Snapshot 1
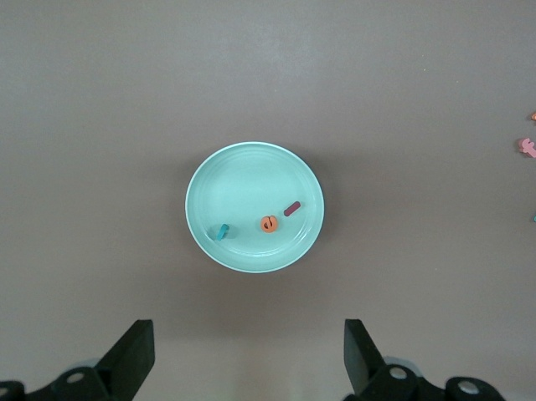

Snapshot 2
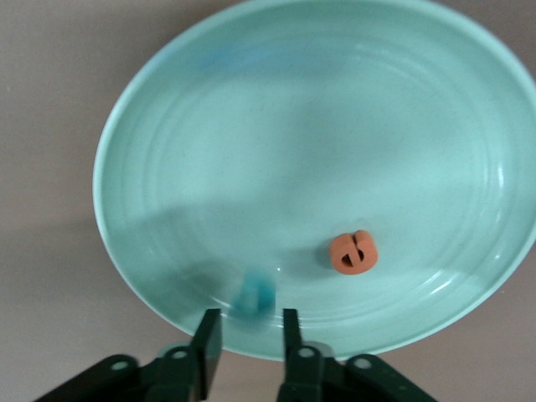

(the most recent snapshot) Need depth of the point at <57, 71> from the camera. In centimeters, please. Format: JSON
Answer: {"answer_cm": 13}
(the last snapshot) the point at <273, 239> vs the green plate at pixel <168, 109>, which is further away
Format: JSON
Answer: {"answer": "point at <273, 239>"}
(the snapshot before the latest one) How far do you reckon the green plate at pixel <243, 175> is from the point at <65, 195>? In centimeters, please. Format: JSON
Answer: {"answer_cm": 27}
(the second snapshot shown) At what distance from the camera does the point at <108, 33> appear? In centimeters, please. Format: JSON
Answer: {"answer_cm": 12}
